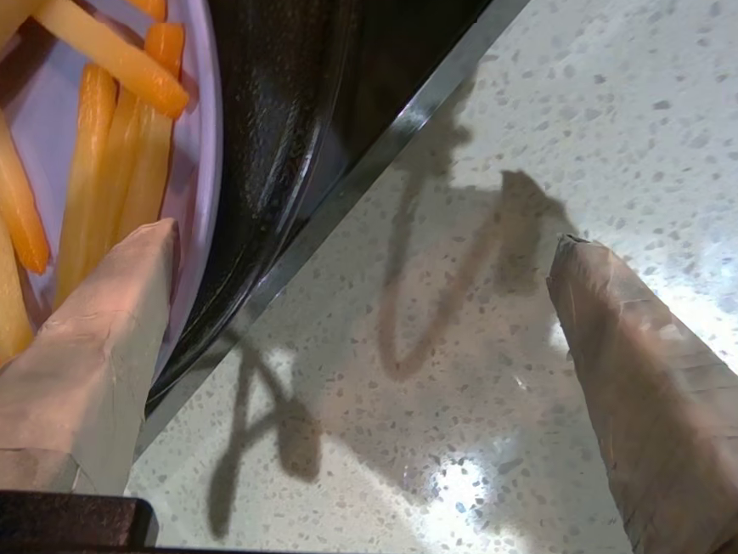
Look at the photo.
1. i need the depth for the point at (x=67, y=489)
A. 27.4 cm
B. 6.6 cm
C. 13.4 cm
B
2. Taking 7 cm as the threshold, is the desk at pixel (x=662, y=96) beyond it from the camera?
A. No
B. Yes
B
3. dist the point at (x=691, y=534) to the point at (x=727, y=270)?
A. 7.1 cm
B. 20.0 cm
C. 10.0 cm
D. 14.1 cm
C
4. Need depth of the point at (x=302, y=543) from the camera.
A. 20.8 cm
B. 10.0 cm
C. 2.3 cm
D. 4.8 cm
A
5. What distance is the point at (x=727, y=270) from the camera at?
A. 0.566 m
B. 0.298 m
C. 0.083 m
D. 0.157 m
D
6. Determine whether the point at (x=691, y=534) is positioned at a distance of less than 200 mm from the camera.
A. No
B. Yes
B
